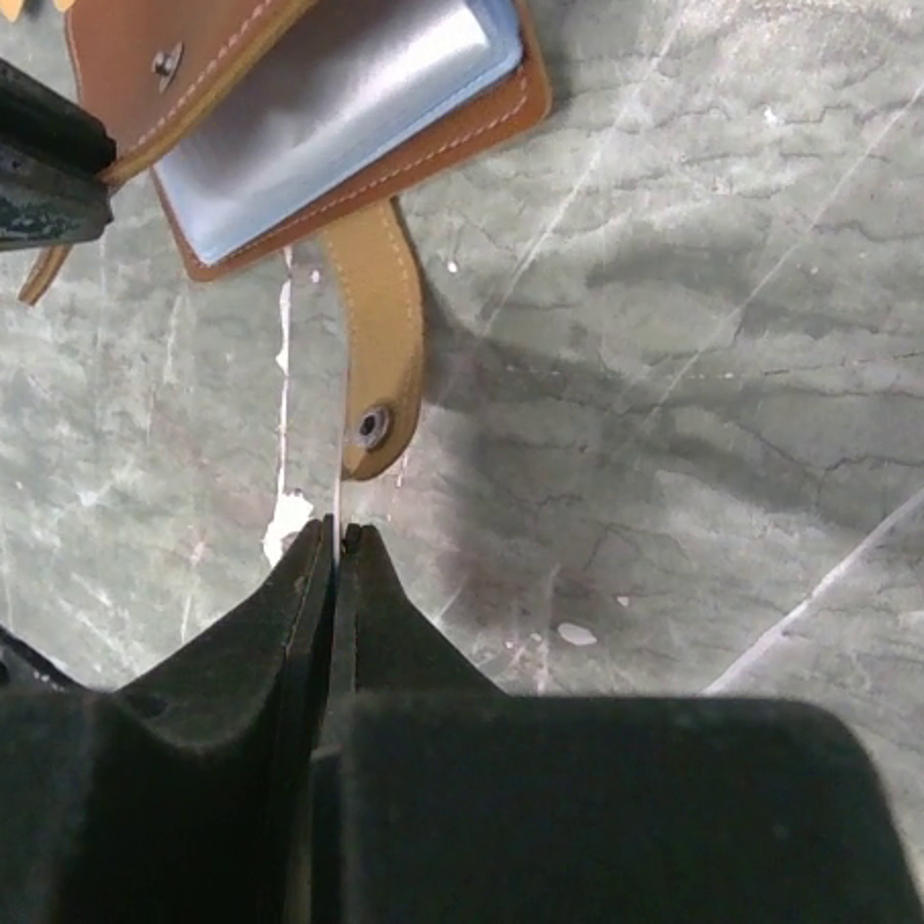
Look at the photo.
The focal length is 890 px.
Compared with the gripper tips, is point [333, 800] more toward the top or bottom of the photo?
Point [333, 800] is closer to the bottom edge than the gripper tips.

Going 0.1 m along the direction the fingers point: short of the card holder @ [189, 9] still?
No.

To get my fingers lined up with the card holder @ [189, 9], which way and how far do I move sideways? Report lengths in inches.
Roughly 0.9 in left.

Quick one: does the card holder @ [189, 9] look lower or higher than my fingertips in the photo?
The card holder @ [189, 9] is higher in the photo.

